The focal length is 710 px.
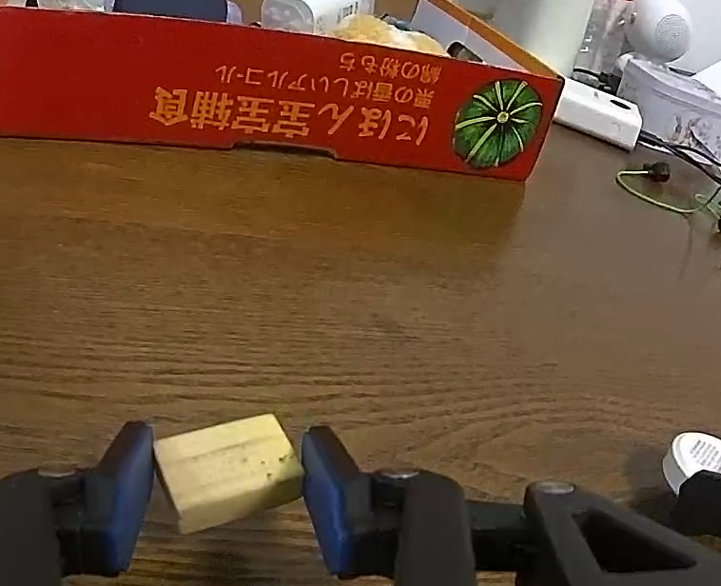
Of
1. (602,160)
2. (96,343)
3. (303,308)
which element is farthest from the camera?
(602,160)

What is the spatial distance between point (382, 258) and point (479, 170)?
0.140m

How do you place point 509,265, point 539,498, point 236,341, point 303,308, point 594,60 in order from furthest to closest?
point 594,60, point 509,265, point 303,308, point 236,341, point 539,498

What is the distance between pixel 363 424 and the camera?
234mm

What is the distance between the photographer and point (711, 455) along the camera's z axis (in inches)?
8.82

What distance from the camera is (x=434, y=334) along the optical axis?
28.7 centimetres

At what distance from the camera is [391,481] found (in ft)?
0.367

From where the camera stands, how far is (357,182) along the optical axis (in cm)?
38.4

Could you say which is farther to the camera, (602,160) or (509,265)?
(602,160)

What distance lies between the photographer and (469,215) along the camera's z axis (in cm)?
38.6

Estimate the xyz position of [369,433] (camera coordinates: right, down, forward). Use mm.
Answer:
(4, 46, 232)

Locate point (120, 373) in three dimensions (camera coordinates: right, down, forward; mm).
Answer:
(-78, 27, 223)

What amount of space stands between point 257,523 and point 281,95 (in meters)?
0.242

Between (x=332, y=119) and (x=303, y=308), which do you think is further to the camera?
(x=332, y=119)

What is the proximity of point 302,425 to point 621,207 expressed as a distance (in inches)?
12.79

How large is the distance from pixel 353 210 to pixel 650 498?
198 millimetres

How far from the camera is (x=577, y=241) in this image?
15.72 inches

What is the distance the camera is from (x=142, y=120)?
0.348 m

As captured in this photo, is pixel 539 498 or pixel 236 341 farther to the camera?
pixel 236 341

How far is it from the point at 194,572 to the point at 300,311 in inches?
4.92

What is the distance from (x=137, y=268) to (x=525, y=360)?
0.531 feet

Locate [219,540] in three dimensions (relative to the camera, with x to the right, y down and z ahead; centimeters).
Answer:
(-3.6, 6.7, 18.1)

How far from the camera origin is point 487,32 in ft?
1.622
